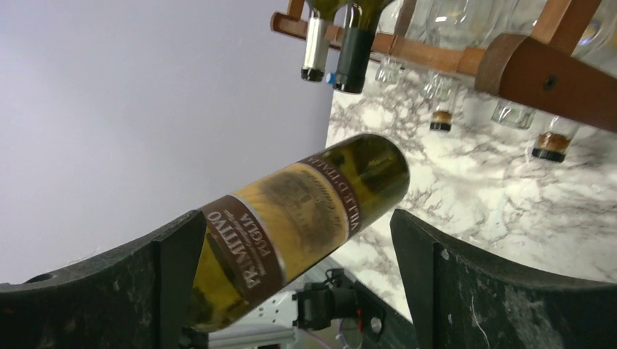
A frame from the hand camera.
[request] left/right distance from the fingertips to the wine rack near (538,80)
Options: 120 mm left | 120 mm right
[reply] 120 mm right
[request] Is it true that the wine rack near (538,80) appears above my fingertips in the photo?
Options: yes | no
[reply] yes
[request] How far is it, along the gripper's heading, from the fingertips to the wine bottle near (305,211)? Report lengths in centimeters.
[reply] 2.6 cm.
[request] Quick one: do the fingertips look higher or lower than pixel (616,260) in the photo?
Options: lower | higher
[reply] higher
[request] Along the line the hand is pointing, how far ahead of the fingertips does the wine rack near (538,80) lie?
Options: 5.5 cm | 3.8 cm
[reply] 5.5 cm
